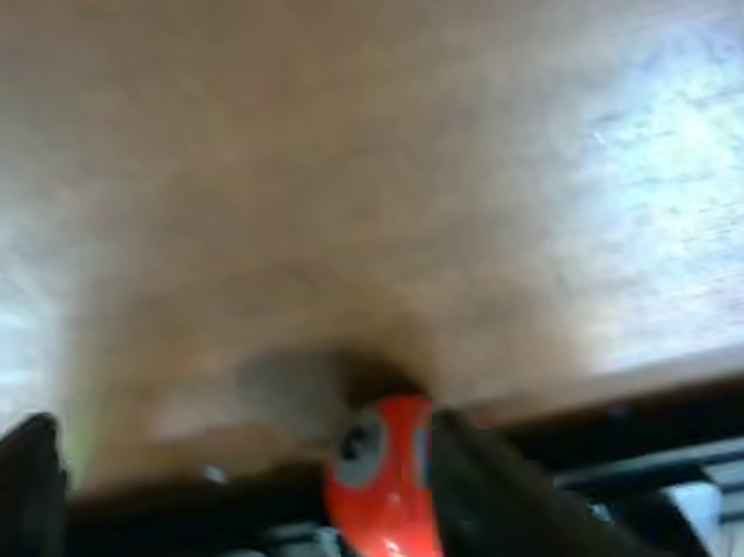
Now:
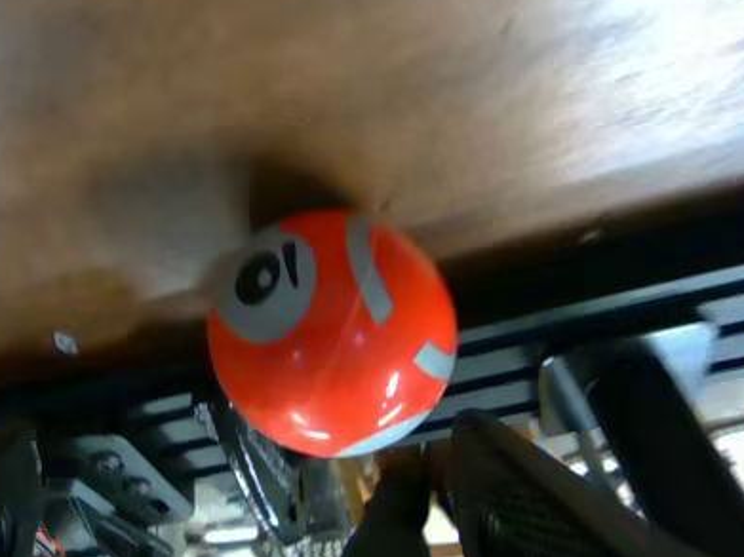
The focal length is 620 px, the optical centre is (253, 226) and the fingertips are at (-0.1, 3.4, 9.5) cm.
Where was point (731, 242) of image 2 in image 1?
[719, 422]
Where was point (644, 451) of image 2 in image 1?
out of view
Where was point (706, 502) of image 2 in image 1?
out of view
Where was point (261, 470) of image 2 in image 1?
out of view
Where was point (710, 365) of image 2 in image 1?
[719, 517]
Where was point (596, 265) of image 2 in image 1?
[624, 434]
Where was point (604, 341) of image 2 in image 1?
[637, 492]
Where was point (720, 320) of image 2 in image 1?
[719, 481]
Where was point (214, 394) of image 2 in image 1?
[326, 522]
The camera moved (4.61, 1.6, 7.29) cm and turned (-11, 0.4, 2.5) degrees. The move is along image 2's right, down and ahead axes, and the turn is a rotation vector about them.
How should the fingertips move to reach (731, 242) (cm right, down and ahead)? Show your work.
Same point in image 1: (719, 422)
Lens distortion: small, but the point shifts too little to triangulate reliably
Estimated depth ≈ 16.3 cm
Right of the camera ≈ 12.8 cm
Down from the camera ≈ 0.4 cm
Offset = (right, down, depth) − fingertips = (12.8, 0.4, 16.3) − (-0.1, 3.4, 9.5) = (12.9, -3.0, 6.8) cm
Between the fingers? no
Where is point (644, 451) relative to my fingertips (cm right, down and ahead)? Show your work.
Same point in image 1: out of view, so can't triangulate
Estimated depth ≈ 15.9 cm
Right of the camera ≈ 10.2 cm
Down from the camera ≈ 5.9 cm
Offset = (right, down, depth) − fingertips = (10.2, 5.9, 15.9) − (-0.1, 3.4, 9.5) = (10.3, 2.5, 6.4) cm
Between the fingers? no
